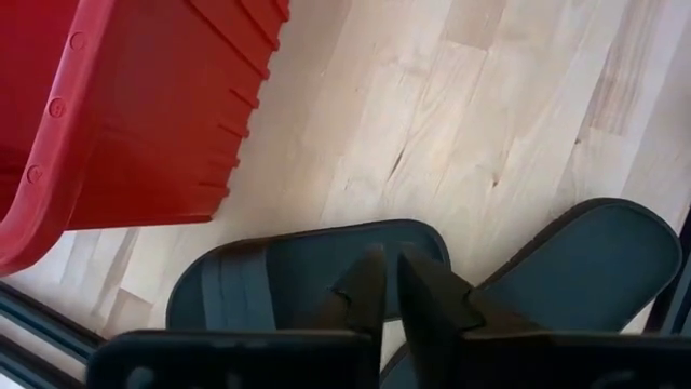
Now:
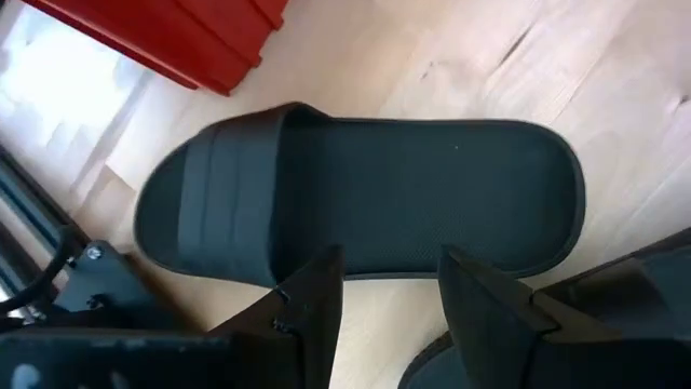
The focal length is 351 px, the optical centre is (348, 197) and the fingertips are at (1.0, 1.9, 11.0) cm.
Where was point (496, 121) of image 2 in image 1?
[393, 221]
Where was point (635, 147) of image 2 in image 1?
[476, 215]
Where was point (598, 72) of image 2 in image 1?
[448, 172]
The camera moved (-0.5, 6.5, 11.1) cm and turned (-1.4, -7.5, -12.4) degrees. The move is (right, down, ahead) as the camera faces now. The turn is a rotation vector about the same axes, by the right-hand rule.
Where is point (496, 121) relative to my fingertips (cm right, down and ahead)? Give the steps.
Same point in image 1: (393, 221)
Lens distortion: small
Corrected for the turn = (393, 221) rotated by (1.4, 7.5, 12.4) degrees = (435, 227)
Parallax in y = 227 - 121 = 106 px
Pixels from centre = 227 - 197 = 30 px
Depth = (focal length * move down - pixels from centre * move ahead) / parallax = (351 * 6.5 - 30 * 11.1) / 106 = (2281.5 - 333) / 106 = 1948.5 / 106 = 18.4 cm
Right of the camera = (x - centre x) * depth / focal length = (496 - 348) * 18.4 / 351 = 7.8 cm
Down from the camera = (y - centre y) * depth / focal length = (121 - 197) * 18.4 / 351 = -4.0 cm
Offset = (right, down, depth) - fingertips = (7.8, -4.0, 18.4) - (1.0, 1.9, 11.0) = (6.8, -5.9, 7.4) cm
Between the fingers? no
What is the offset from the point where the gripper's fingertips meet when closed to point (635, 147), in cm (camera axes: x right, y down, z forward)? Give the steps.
Same point in image 1: (476, 215)
Lens distortion: small
Corrected for the turn = (476, 215) rotated by (1.4, 7.5, 12.4) degrees = (524, 241)
Parallax in x = 524 - 635 = -111 px
Pixels from centre = 524 - 348 = 176 px
Depth = (focal length * move right - pixels from centre * move ahead) / parallax = (351 * (-0.5) - 176 * 11.1) / (-111) = (-175.5 - 1953.6) / (-111) = -2129.1 / (-111) = 19.2 cm
Right of the camera: about 15.9 cm
Down from the camera: about -2.8 cm
Offset = (right, down, depth) - fingertips = (15.9, -2.8, 19.2) - (1.0, 1.9, 11.0) = (14.9, -4.7, 8.2) cm
Between the fingers? no
